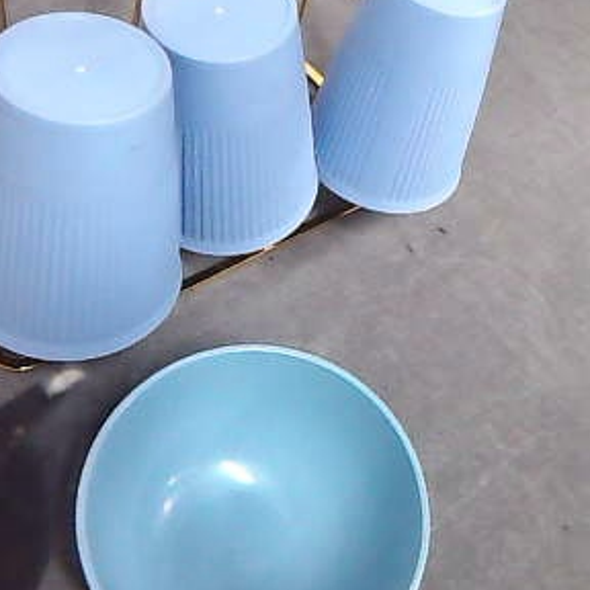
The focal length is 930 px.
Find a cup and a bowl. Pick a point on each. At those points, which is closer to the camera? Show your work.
Cup: at (70, 271), depth: about 31.9 cm
Bowl: at (257, 513), depth: about 36.2 cm
Compare the depths: 31.9 < 36.2
Answer: cup
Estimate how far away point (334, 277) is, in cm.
46.2
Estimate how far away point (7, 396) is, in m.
0.377
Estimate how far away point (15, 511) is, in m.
0.103
